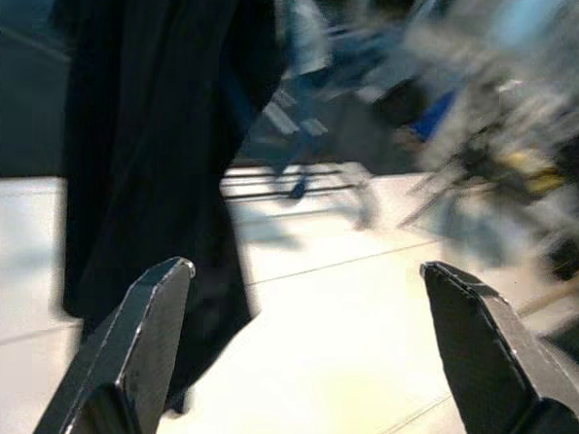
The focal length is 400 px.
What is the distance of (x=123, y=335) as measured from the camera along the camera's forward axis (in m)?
0.073

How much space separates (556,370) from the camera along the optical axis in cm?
6.8

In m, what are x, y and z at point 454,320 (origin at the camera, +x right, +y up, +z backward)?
(0.038, -0.024, -0.090)

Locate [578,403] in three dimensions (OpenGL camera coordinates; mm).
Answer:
(47, -30, -63)

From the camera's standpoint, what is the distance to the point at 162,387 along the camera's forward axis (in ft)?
0.272

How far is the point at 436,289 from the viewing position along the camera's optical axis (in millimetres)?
103

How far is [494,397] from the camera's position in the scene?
0.241 feet

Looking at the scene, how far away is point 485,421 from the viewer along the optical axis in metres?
0.075

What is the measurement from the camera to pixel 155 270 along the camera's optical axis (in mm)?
94

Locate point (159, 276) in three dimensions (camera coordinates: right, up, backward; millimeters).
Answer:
(-30, -14, -89)

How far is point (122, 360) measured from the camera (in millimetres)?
67

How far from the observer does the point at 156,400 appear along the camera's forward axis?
0.078m

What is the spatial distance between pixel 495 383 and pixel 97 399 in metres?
0.071
